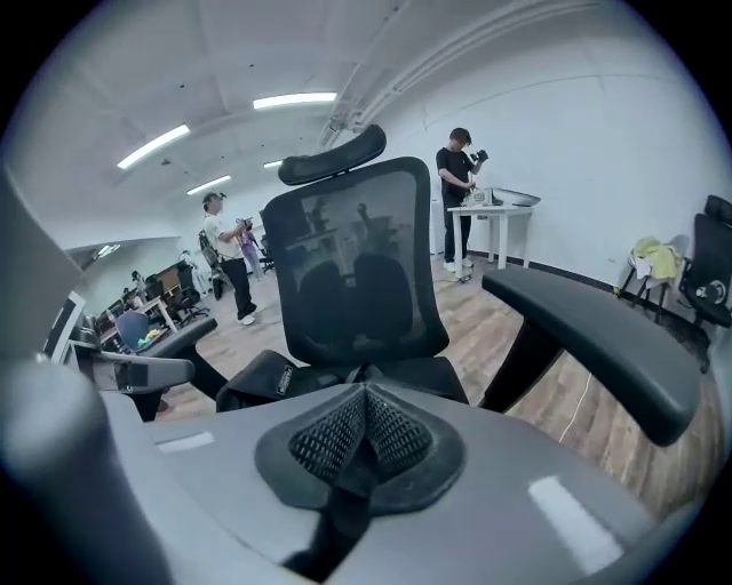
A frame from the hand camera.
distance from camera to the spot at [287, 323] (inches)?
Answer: Roughly 19.1 inches from the viewpoint.
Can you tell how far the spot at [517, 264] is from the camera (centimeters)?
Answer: Roughly 179.5 centimeters from the viewpoint.
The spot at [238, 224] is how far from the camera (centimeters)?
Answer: Estimated at 161.5 centimeters.
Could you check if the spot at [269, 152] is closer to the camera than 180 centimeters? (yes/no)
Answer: no
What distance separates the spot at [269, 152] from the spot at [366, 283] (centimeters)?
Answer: About 576.7 centimeters.
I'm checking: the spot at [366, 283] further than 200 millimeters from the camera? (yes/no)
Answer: yes
